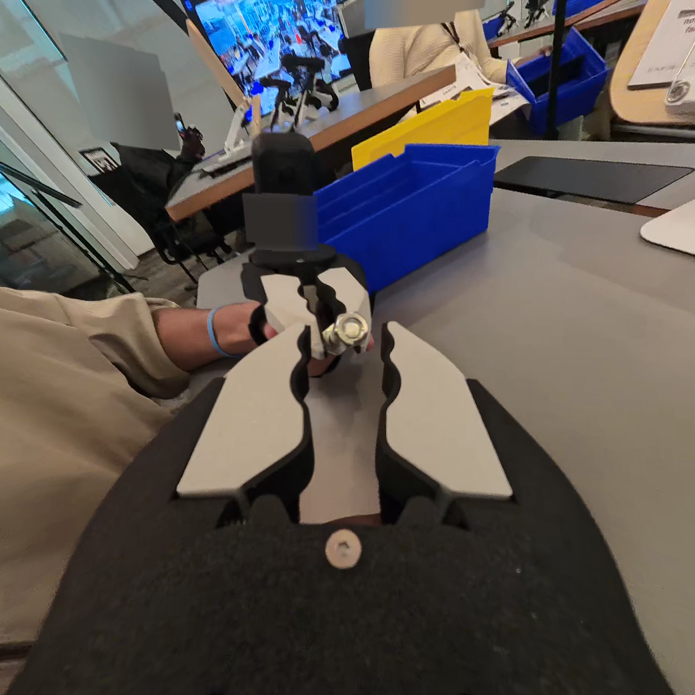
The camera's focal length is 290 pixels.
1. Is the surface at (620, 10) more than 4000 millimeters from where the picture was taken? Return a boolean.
false
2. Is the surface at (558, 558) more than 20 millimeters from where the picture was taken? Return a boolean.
true
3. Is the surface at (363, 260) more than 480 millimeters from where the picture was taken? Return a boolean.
false
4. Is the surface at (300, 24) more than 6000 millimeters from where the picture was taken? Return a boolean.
false
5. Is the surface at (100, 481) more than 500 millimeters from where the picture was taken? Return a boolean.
false
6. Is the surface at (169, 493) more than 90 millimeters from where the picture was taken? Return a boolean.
false
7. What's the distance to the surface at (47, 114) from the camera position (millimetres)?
3375 millimeters
